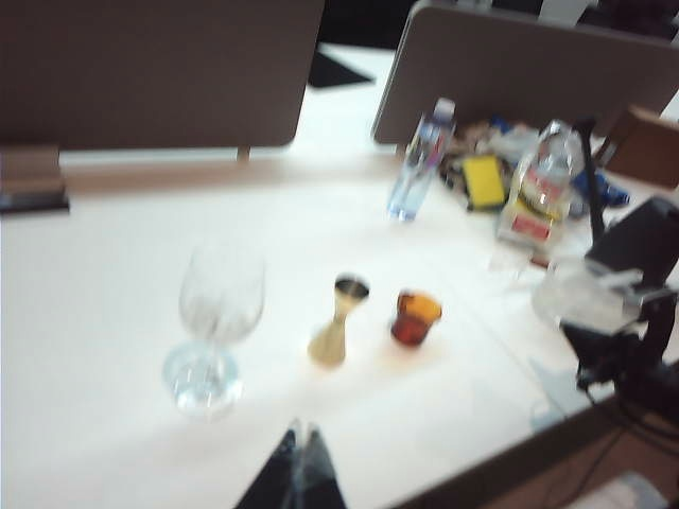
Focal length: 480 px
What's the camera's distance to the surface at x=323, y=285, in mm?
733 mm
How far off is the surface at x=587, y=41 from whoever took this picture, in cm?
115.2 cm
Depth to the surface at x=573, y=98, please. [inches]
50.1 in
